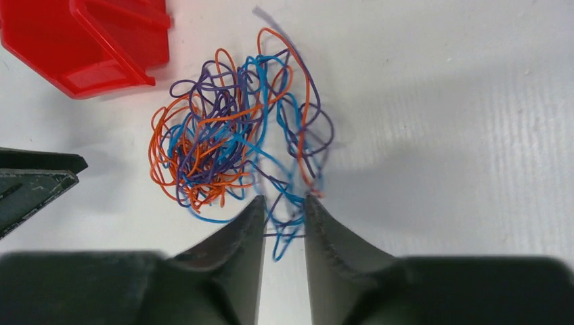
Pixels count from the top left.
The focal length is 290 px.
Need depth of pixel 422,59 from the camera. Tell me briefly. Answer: The distance between the lens and pixel 422,59 is 164 mm.
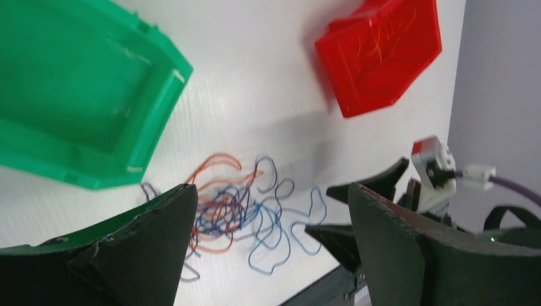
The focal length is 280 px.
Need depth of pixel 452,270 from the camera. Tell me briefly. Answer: The distance between the lens and pixel 452,270 is 62 mm.
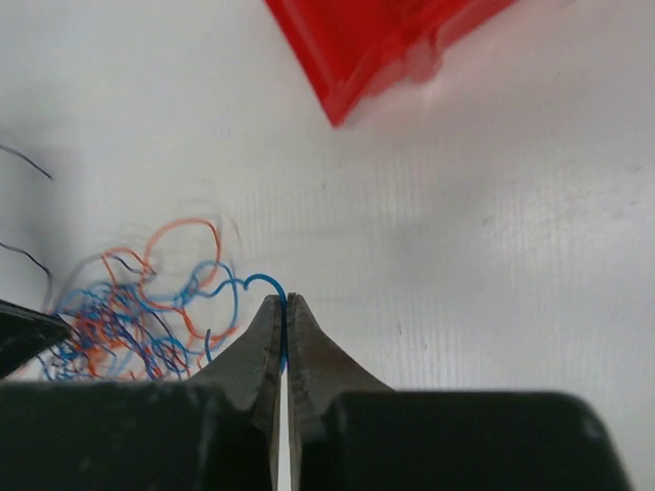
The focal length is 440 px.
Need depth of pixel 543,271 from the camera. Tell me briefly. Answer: The distance between the lens and pixel 543,271 is 259 mm.
